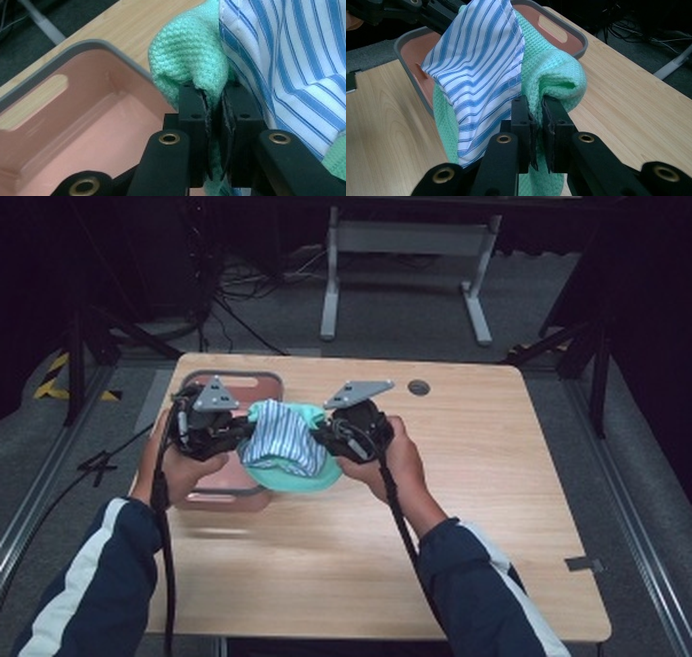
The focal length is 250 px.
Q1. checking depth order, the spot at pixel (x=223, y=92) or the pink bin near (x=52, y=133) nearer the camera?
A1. the spot at pixel (x=223, y=92)

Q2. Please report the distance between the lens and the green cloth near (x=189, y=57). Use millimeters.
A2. 102 millimeters

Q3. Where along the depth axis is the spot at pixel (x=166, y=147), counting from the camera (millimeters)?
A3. 71 millimeters

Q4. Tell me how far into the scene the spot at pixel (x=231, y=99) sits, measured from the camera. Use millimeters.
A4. 91 millimeters

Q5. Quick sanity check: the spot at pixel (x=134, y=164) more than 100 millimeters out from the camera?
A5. yes

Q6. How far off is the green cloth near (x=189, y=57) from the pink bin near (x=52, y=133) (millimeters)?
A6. 265 millimeters

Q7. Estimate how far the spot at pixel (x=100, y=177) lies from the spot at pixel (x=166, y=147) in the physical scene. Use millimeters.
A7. 19 millimeters

